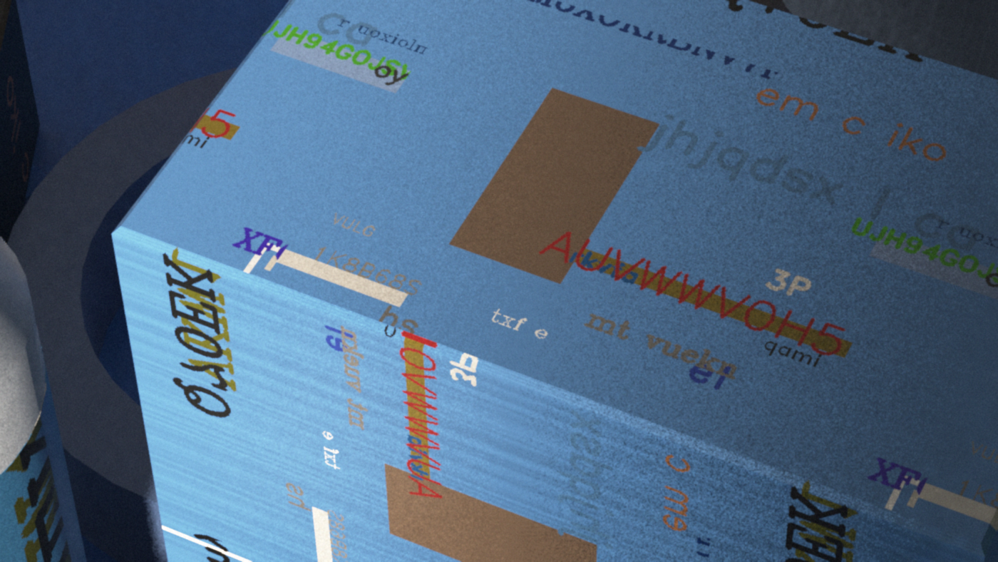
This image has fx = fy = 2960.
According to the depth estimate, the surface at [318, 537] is 35 centimeters from the camera.
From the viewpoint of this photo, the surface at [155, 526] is 48 centimeters away.
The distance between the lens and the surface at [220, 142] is 33 centimeters.
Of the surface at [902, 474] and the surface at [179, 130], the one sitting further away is the surface at [179, 130].
